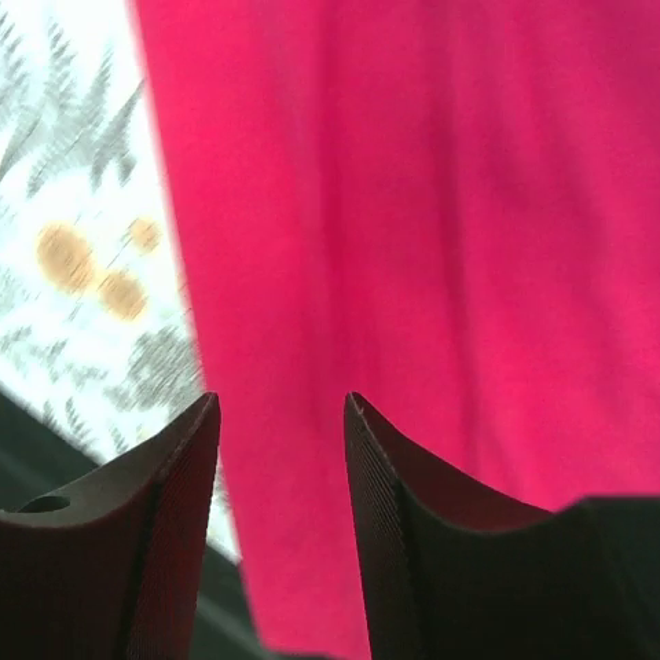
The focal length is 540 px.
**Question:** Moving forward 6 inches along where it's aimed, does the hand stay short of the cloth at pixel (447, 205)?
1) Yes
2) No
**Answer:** 2)

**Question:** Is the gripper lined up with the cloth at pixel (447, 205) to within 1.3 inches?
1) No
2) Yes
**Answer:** 1)

